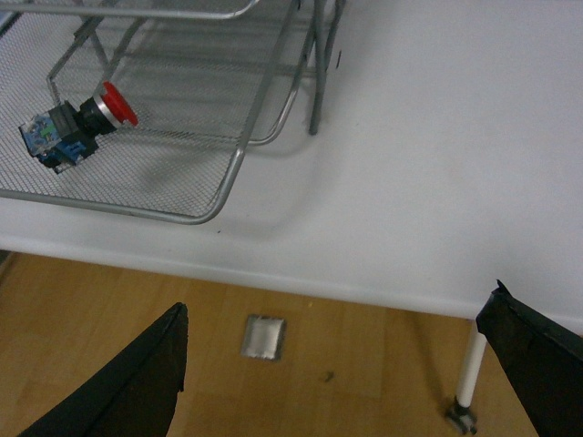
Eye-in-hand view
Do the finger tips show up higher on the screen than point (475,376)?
yes
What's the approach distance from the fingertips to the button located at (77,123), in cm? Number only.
20.3
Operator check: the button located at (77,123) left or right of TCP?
left
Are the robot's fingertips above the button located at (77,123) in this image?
no
